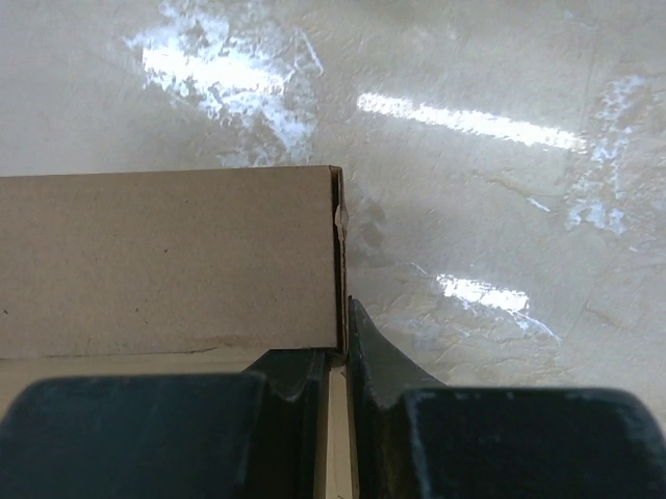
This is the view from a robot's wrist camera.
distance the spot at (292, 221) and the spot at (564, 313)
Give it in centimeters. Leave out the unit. 17.9
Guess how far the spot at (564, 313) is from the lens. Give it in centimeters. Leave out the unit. 21.8
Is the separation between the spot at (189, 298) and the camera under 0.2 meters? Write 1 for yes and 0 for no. 1
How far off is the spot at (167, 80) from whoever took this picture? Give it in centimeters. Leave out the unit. 20.8
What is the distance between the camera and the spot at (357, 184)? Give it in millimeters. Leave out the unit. 212
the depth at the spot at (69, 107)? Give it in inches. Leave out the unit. 8.5
